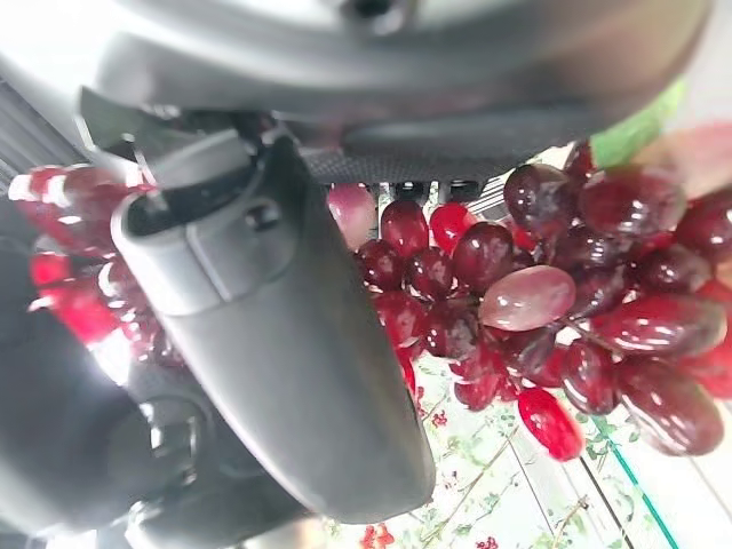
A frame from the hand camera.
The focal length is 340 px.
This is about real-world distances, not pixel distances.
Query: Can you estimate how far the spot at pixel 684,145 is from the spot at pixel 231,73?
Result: 112 millimeters.
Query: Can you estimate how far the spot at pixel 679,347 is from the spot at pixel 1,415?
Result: 168 millimeters.
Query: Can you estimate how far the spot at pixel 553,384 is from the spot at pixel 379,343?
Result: 83 millimeters.
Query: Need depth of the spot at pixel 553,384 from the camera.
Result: 121 millimeters.
